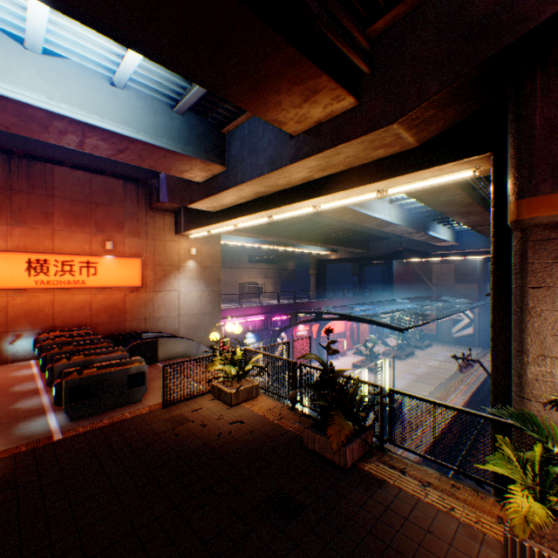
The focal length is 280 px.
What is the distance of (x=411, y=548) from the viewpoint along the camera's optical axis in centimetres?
367

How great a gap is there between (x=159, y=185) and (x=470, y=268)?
42635 mm

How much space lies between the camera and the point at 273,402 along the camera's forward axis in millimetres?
7996

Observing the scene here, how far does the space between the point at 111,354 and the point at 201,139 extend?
785cm

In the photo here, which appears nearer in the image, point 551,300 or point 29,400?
point 551,300

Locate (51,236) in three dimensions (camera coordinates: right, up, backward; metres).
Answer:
(-10.44, 1.94, -12.78)

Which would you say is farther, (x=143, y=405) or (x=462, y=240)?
(x=462, y=240)

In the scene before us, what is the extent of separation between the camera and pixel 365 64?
19.7ft

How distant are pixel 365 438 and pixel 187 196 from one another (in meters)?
11.4

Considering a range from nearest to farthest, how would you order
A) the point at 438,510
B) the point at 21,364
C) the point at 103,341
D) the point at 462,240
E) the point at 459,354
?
the point at 438,510 < the point at 103,341 < the point at 21,364 < the point at 462,240 < the point at 459,354

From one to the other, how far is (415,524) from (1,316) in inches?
618

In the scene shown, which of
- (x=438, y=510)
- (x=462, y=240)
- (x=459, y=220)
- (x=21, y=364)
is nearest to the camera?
(x=438, y=510)

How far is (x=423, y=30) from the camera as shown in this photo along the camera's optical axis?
546cm

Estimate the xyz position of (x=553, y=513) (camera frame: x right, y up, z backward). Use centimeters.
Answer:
(345, -294, -351)

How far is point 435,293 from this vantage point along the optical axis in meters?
43.7

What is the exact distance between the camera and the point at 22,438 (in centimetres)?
621

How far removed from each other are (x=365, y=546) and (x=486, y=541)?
166 centimetres

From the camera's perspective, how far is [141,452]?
18.7 ft

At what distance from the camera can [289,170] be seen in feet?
27.6

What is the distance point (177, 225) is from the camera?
16578mm

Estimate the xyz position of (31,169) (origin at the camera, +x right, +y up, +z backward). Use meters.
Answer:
(-10.92, 4.83, -12.32)

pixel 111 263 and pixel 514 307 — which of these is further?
pixel 111 263

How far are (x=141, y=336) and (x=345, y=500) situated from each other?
11591 millimetres
